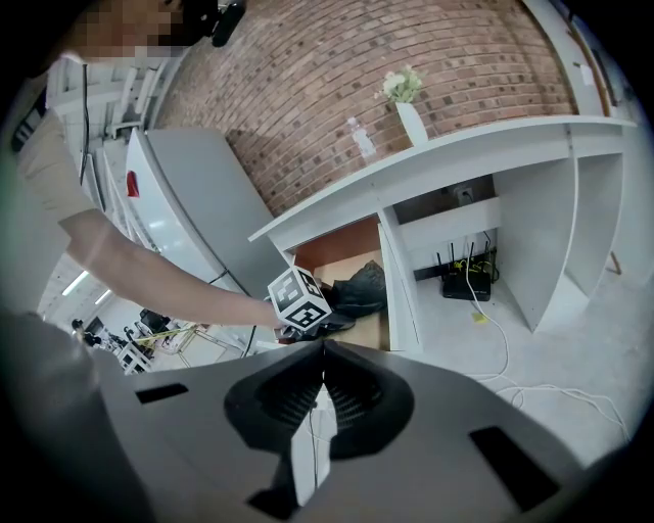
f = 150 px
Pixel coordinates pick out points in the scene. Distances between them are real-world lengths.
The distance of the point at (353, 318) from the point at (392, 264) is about fifteen centimetres.
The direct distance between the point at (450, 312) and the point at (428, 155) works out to seventy-five centimetres.
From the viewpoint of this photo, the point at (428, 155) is twenty-one centimetres away.
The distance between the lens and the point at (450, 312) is sixty-four centimetres.
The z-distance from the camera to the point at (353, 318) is thirty-three centimetres.
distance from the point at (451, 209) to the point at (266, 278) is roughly ninety-six centimetres
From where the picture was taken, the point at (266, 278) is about seventy-nine centimetres away.
